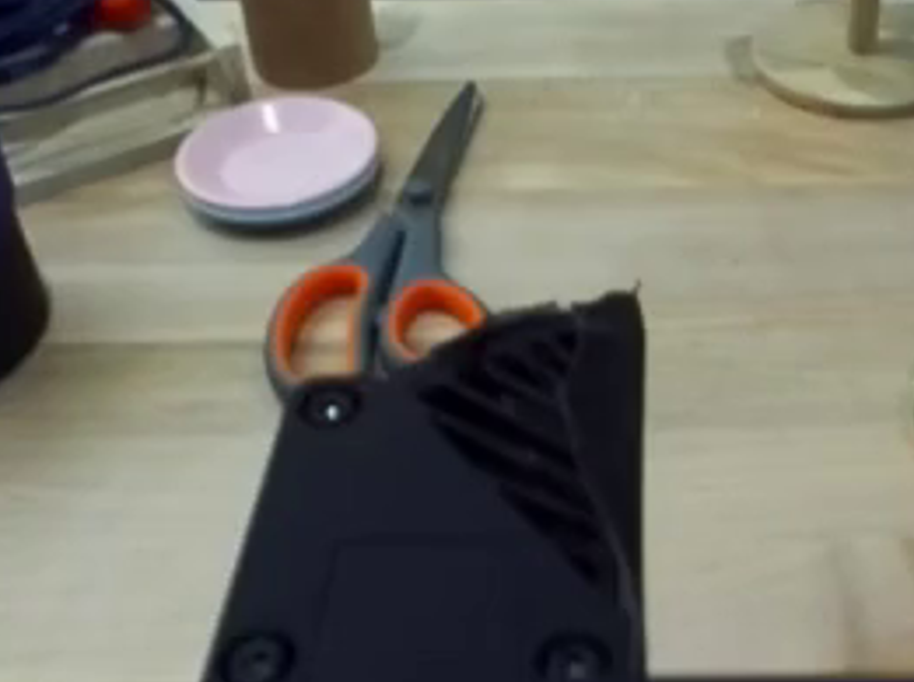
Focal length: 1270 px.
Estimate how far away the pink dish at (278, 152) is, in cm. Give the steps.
Real size ≈ 8.0 cm
Edges: (176, 152), (376, 152)
Size in the image = 376 − 176 = 200 px
Distance = focal length × real size / size in the image = 1270 × 8.0 / 200 = 50.8 cm
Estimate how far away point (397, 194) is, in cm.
52.0
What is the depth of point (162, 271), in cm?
48.2
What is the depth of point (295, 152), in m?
0.535
